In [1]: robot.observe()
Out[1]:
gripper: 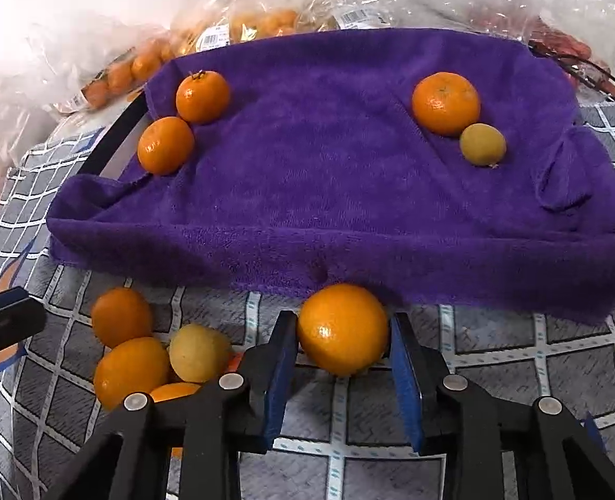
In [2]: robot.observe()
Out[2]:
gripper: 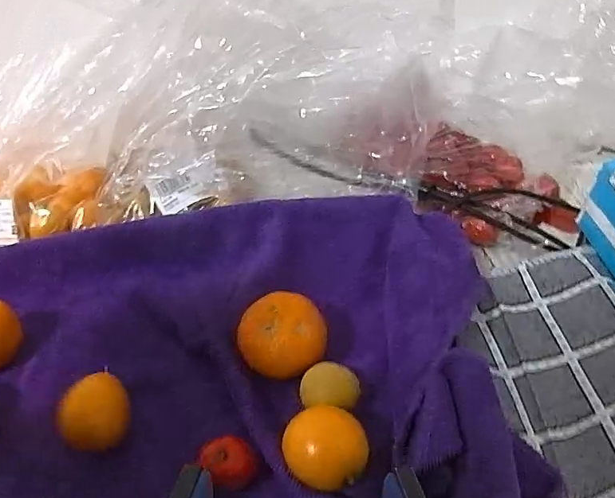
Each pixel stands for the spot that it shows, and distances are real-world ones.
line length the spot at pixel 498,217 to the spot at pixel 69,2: 12.6 in
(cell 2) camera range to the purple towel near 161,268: 11.4 in
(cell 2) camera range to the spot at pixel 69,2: 11.0 in
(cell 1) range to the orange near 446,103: 6.1 in
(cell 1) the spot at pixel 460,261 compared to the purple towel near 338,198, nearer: the spot at pixel 460,261
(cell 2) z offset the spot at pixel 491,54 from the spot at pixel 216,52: 3.5 in
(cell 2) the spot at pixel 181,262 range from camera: 11.4 in
